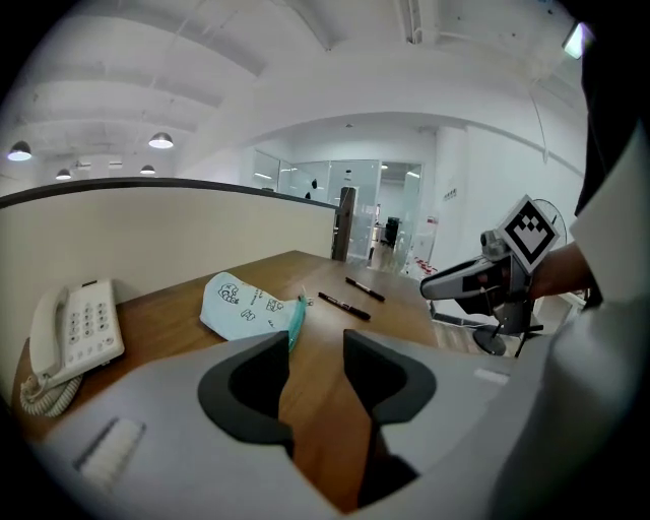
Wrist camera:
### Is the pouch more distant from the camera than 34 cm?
no

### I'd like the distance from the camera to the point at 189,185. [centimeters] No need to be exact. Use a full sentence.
Measured from the camera, the point at 189,185 is 30 cm away.

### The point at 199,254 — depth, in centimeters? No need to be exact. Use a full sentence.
The range from the camera to the point at 199,254 is 37 cm.

